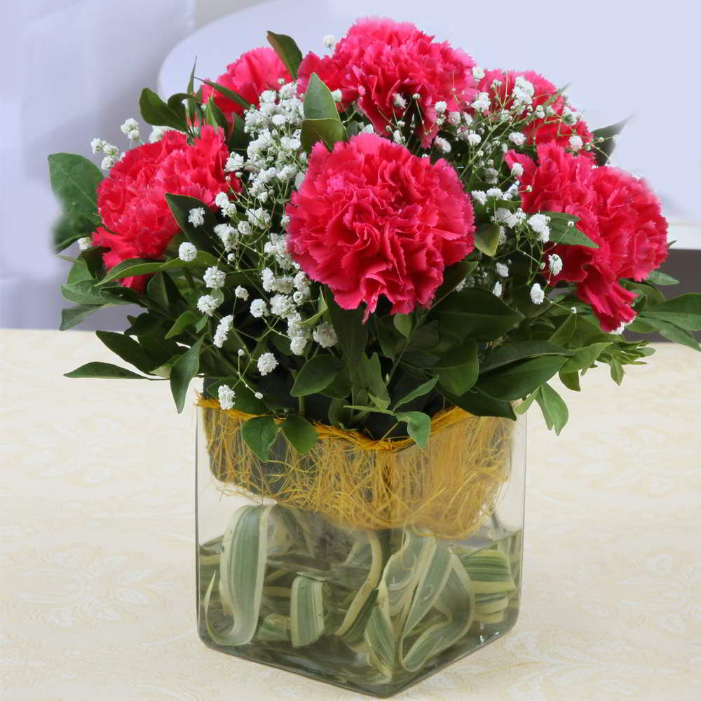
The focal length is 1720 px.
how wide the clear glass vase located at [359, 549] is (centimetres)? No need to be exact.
Looks like 11 centimetres.
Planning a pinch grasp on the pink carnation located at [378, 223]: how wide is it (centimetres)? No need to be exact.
Approximately 7 centimetres.
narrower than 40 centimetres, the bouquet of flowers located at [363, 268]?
yes
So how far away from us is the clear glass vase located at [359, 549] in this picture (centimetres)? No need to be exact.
Somewhere near 70 centimetres.
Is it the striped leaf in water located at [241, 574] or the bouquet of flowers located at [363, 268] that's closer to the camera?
The bouquet of flowers, by the look of it.
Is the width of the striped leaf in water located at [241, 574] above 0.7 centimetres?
yes
